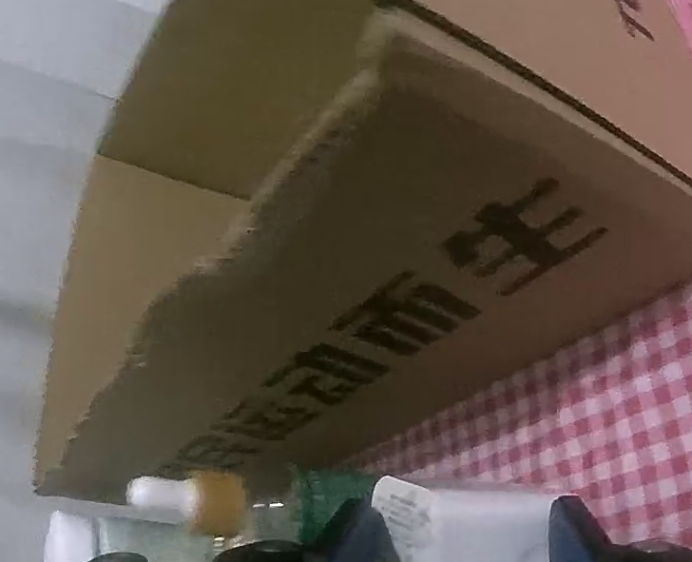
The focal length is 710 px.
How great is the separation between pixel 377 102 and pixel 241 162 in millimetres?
317

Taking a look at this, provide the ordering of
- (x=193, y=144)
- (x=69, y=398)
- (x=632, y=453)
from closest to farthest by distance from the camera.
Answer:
(x=632, y=453)
(x=69, y=398)
(x=193, y=144)

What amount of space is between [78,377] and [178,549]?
0.376 feet

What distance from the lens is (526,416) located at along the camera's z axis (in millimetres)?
212

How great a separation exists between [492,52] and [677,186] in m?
0.054

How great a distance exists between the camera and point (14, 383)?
120.1 centimetres

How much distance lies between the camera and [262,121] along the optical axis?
396 mm

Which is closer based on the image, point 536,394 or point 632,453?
point 632,453

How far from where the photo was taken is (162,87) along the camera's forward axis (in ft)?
1.221

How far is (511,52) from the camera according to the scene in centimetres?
12.3

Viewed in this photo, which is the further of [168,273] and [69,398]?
[168,273]

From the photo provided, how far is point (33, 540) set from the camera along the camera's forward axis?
1.104m

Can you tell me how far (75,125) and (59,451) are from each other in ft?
3.961

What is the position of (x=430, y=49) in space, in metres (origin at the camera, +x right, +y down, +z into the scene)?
(0.013, -0.038, 0.113)

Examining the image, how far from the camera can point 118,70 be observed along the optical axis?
4.690 feet

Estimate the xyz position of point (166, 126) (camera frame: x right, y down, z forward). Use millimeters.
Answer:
(-106, -89, 398)

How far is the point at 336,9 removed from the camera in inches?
12.91
